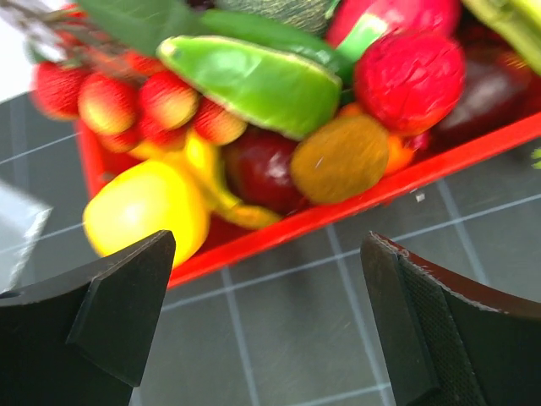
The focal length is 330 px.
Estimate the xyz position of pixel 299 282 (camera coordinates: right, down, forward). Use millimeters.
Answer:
(25, 71, 293)

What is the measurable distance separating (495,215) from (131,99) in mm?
299

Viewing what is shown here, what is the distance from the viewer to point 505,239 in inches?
10.61

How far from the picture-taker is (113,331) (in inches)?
3.72

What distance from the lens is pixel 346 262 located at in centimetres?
28.9

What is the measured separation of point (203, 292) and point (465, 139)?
251 millimetres

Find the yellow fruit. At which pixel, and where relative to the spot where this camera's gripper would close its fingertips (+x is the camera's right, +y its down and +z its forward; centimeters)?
[144, 211], offset (-7.5, -1.2, 5.1)

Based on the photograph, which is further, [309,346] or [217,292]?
[217,292]

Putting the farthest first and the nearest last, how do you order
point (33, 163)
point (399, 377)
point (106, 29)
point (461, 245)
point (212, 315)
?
1. point (33, 163)
2. point (212, 315)
3. point (461, 245)
4. point (106, 29)
5. point (399, 377)

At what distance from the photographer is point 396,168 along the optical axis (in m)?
0.243

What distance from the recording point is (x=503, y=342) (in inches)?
2.39

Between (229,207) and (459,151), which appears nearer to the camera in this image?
(459,151)

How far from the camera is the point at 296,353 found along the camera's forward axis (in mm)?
280

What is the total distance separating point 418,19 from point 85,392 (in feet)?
0.904

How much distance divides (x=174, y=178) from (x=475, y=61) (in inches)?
8.81

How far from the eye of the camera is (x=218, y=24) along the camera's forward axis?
9.81 inches

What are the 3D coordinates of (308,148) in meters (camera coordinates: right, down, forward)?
(0.023, -0.033, 0.202)

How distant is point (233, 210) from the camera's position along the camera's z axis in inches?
10.25
